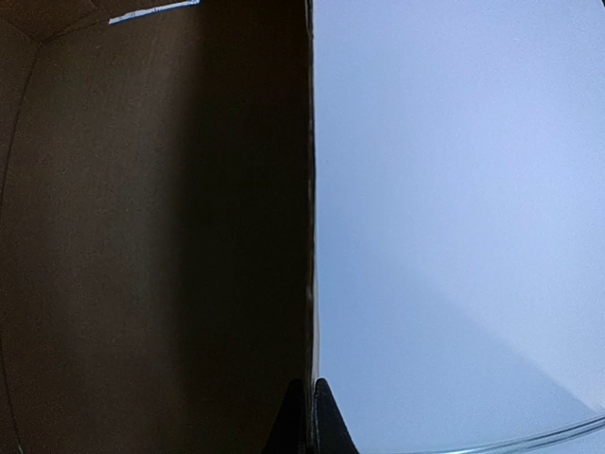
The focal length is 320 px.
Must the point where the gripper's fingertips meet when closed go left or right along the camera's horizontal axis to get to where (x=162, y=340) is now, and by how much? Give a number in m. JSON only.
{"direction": "left", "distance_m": 0.065}

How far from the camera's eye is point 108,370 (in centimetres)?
12.8

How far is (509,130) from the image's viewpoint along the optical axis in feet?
1.81

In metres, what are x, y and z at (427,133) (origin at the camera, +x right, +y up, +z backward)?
(0.243, 0.179, -0.585)

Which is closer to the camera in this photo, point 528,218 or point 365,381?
point 528,218

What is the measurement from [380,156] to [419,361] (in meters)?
0.43

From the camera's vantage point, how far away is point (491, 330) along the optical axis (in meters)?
0.58

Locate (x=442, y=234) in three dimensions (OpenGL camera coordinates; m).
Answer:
(0.271, -0.017, -0.590)

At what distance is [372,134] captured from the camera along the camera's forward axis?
23.79 inches

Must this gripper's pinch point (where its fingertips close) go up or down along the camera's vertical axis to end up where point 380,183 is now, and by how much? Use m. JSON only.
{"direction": "up", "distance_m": 0.132}

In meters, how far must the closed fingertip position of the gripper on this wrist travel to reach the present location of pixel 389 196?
0.55

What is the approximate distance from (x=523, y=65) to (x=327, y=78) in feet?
1.46

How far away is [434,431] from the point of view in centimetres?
60.6

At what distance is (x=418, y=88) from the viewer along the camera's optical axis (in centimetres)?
58.3

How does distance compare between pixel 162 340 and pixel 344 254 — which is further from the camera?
pixel 344 254

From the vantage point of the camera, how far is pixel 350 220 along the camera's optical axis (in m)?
0.62

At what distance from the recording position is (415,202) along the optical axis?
597 mm

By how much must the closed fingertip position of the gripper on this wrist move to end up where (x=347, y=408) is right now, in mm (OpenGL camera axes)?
(96, -356, -545)

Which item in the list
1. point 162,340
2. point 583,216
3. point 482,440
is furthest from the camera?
point 482,440

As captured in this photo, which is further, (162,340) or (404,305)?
(404,305)

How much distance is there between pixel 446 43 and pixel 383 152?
289 millimetres

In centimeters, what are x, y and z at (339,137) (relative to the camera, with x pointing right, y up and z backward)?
(7.0, 17.2, -61.6)

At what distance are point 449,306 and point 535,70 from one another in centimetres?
55.7

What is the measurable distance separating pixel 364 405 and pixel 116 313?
0.65 metres

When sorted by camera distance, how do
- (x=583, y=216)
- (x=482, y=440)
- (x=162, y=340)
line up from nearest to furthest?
(x=162, y=340), (x=583, y=216), (x=482, y=440)

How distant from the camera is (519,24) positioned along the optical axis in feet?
1.73

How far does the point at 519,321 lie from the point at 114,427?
2.362 feet
